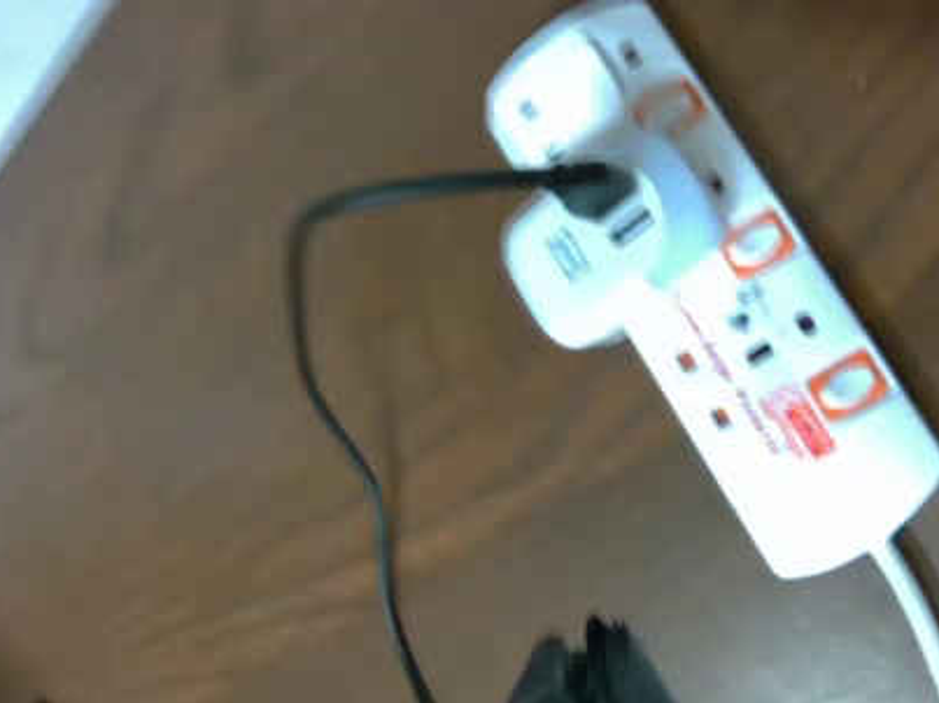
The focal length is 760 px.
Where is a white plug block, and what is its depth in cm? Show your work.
Position in the image: (809, 431)
Edges: (520, 52), (856, 556)
Size in the image = √((856 − 520)² + (556 − 52)²) = 606 px
True size ≈ 20.5 cm
Depth = focal length × true size / size in the image = 760 × 20.5 / 606 = 25.7 cm
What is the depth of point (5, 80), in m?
0.413
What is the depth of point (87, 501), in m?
0.455
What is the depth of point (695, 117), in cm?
24.9
